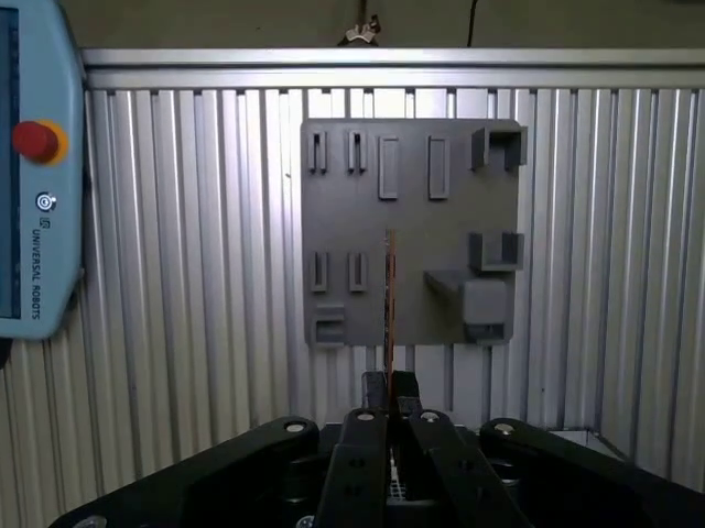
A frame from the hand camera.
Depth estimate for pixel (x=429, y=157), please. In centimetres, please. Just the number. 40.4
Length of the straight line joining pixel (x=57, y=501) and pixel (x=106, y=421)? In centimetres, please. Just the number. 10.5
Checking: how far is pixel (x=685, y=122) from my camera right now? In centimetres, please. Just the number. 42.2
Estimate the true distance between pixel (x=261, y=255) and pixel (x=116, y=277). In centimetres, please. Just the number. 14.1
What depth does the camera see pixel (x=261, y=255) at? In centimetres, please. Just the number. 41.9
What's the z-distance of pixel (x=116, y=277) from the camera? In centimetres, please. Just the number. 41.6
